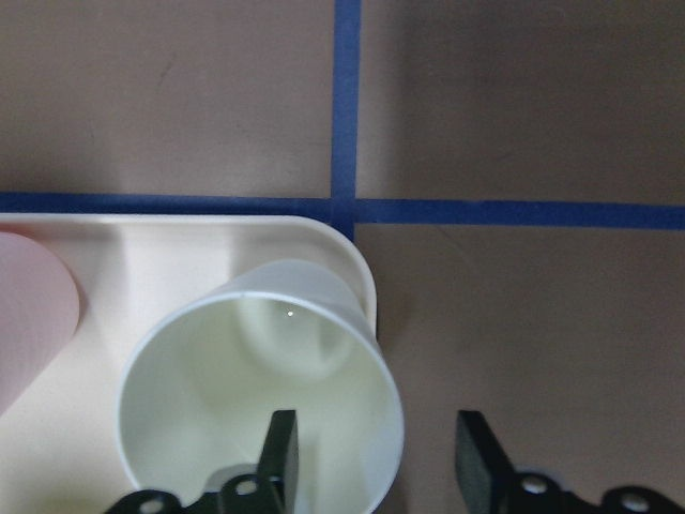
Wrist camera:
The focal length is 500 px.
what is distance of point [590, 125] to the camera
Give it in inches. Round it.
8 inches
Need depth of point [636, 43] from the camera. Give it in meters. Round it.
0.18 meters
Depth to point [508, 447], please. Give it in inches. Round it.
9 inches
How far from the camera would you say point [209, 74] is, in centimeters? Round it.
19 centimeters
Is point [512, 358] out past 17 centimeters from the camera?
Yes
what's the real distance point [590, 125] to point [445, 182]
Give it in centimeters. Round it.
6 centimeters
